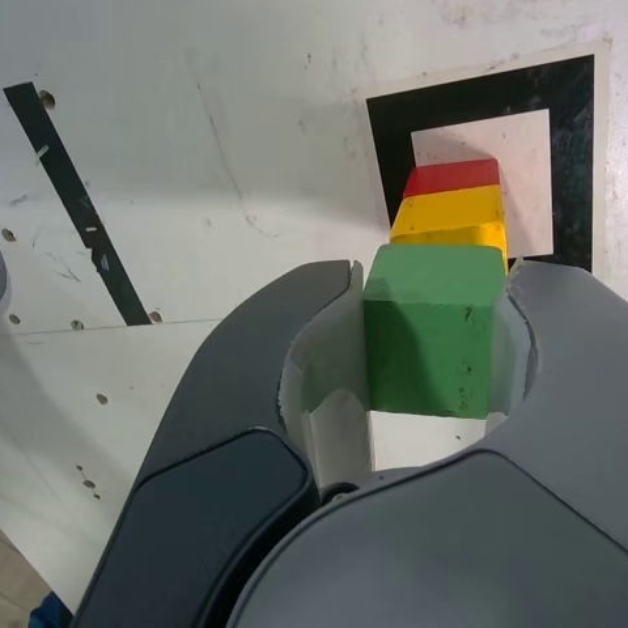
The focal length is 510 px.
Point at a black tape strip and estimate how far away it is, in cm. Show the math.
Position in the image: (25, 101)
Edges: (17, 85), (137, 325)
Apparent size = √((137 - 17)² + (325 - 85)²) = 268 px
Real size ≈ 15.0 cm
Depth = focal length × real size / apparent size = 510 × 15.0 / 268 = 28.5 cm
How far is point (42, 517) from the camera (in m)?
0.50
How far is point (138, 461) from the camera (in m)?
0.42
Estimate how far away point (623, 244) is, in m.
0.25
